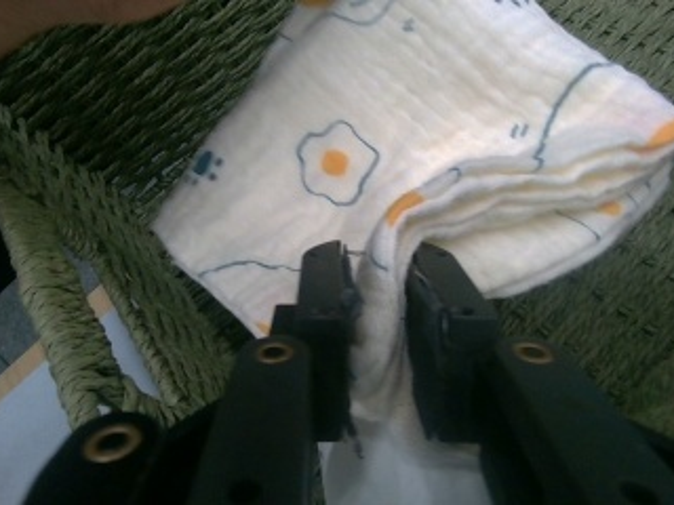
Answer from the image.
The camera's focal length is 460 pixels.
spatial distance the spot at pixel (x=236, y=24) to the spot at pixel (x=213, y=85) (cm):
3.5
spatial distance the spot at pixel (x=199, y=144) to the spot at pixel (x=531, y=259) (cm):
22.9
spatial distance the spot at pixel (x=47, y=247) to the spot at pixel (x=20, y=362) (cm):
19.5
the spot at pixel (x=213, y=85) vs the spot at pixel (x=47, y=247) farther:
spot at pixel (x=213, y=85)
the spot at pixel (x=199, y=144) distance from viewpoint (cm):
28.2
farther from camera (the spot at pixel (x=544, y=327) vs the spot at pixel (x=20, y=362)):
spot at pixel (x=20, y=362)
